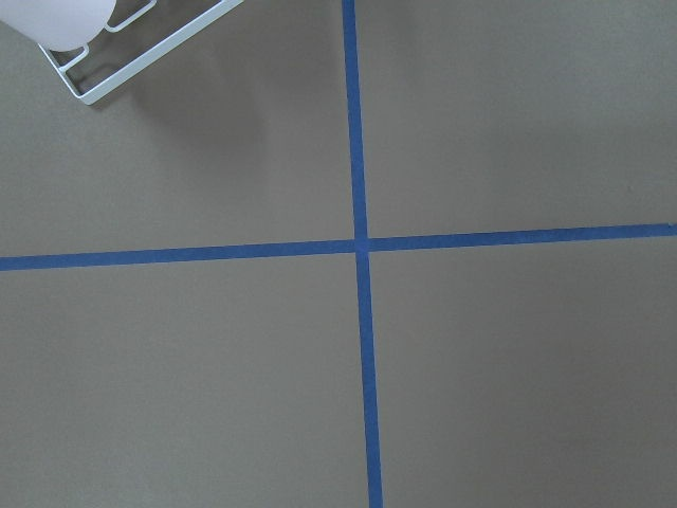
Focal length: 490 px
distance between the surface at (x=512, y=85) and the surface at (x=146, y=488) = 16.1 in
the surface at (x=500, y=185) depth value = 14.7 in
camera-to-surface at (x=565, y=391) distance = 14.3 in
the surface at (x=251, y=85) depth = 14.9 in
